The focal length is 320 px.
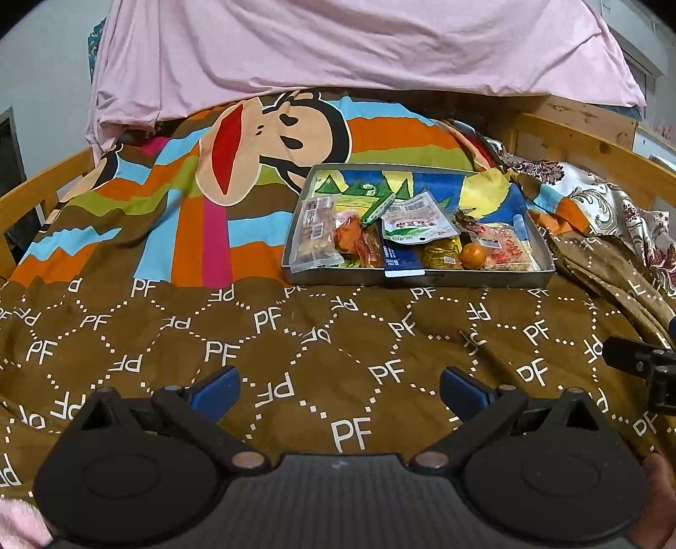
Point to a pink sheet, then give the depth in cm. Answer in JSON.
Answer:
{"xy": [338, 46], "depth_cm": 56.9}

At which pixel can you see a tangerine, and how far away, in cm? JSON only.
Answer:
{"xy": [472, 255], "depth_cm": 35.8}

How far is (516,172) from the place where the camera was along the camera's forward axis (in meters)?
0.531

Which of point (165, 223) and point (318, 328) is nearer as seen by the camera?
point (318, 328)

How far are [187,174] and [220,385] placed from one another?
1.515ft

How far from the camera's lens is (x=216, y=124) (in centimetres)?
51.2

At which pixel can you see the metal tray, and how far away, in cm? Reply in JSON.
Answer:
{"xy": [416, 278], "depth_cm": 36.2}

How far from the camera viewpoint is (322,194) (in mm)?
518

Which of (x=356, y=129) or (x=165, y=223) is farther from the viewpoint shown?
(x=356, y=129)

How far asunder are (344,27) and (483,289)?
676mm

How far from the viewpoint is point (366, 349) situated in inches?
11.39

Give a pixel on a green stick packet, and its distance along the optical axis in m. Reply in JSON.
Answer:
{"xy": [377, 207], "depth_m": 0.425}

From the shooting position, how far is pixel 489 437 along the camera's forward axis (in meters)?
0.066

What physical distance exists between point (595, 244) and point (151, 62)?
1066mm

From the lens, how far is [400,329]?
1.036 feet

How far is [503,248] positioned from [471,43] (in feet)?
1.772

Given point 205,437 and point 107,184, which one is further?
point 107,184

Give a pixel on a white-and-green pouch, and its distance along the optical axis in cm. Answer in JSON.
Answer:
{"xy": [418, 222], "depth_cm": 40.7}

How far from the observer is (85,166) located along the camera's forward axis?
0.527 meters

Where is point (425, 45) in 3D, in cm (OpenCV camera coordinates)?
(19.3, -56.9, 53.1)

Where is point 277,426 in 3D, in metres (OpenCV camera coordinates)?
(-0.046, 0.097, 0.210)

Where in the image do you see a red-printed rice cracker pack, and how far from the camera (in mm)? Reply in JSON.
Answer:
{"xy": [505, 249], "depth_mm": 378}

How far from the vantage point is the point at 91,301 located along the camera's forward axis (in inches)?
10.51
